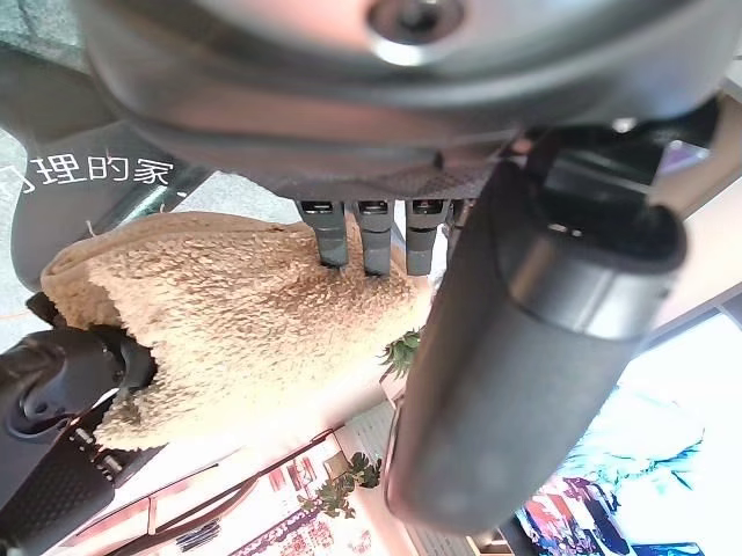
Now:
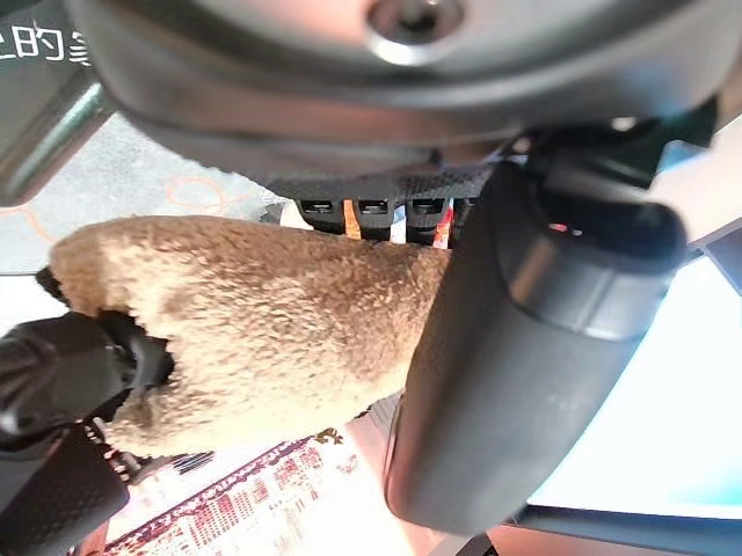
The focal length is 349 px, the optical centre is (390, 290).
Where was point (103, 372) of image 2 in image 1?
moved
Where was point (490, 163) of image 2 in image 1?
on the gripper
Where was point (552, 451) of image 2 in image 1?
on the gripper
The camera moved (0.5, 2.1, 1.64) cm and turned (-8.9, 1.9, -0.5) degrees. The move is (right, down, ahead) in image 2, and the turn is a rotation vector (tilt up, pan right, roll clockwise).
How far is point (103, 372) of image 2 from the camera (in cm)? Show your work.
Same point in image 1: it moved, so can't triangulate
Estimated depth ≈ 10.5 cm
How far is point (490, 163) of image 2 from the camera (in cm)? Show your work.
Same point in image 1: it moves with the camera, so can't triangulate
Estimated depth ≈ 6.2 cm
